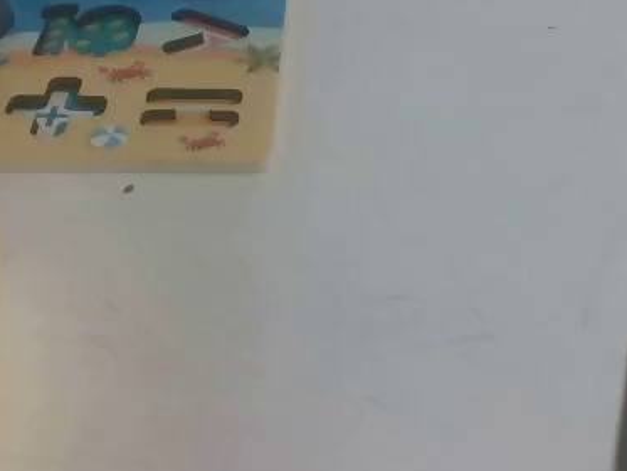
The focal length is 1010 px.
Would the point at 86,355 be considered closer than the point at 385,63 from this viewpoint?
Yes

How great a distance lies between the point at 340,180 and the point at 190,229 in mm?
53

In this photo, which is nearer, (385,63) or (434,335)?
(434,335)

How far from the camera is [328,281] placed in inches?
11.90

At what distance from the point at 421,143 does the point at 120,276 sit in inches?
4.46

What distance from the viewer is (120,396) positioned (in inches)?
10.79

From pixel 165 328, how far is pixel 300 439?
5.4cm

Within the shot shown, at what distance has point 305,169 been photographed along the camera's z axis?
340mm

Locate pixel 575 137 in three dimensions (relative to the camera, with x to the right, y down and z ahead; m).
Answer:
(0.090, -0.034, 0.350)

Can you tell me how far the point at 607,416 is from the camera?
0.266m

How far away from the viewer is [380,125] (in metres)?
0.357

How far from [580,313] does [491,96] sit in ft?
0.346

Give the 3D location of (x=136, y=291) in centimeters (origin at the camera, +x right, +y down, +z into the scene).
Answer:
(-5.2, 1.7, 30.1)

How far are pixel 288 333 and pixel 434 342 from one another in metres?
0.041

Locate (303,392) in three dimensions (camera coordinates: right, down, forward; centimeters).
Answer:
(-0.3, 4.2, 27.3)

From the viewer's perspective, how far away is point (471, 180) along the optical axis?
334mm

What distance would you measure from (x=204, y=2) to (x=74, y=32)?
0.172 ft

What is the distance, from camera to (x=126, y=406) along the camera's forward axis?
271 mm

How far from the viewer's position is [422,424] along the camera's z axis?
265mm

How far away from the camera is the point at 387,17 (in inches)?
16.05

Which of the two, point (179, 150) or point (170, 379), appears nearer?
point (170, 379)
